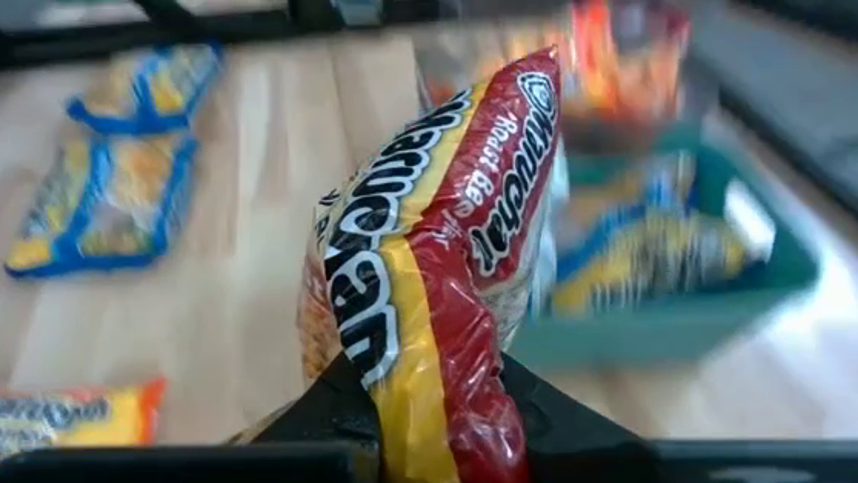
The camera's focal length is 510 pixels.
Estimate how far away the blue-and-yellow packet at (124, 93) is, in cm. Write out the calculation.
Real size ≈ 11.9 cm
Opposite edges: (78, 97), (208, 86)
Size in pixels = √((208 - 78)² + (97 - 86)²) = 130 px
Depth = focal length × real size / size in pixels = 510 × 11.9 / 130 = 46.7 cm
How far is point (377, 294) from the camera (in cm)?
7.6
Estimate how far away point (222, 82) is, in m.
0.526
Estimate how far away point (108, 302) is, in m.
0.332
